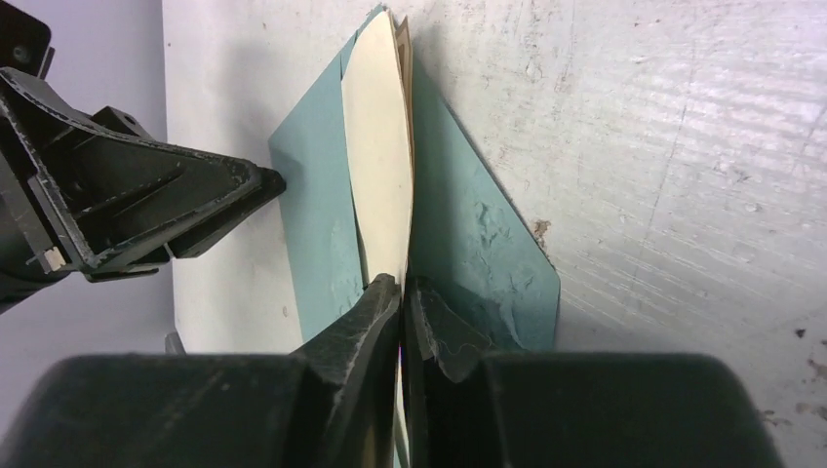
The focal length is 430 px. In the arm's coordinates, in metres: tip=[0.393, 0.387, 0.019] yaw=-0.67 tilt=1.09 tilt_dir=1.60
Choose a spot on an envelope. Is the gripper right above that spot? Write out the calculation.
Envelope: at (475, 251)
Spot straight below the gripper: (401, 285)
Offset right in the picture ≈ 0.028 m
Offset up in the picture ≈ 0.016 m
Picture right, in the arm's axes = (cos(yaw), sin(yaw)) = (cos(-0.67), sin(-0.67)) = (0.784, -0.621)
Picture up, in the arm's axes = (-sin(yaw), cos(yaw)) = (0.621, 0.784)
Move = offset right · picture right + offset up · picture up = 0.028 · (0.784, -0.621) + 0.016 · (0.621, 0.784) = (0.032, -0.005) m
New position = tip + move = (0.393, 0.387) + (0.032, -0.005) = (0.425, 0.382) m
Distance to move = √(0.032² + (-0.005)²) = 0.032 m
Lined up (within 0.02 m)? 0.032 ≥ 0.02, so no
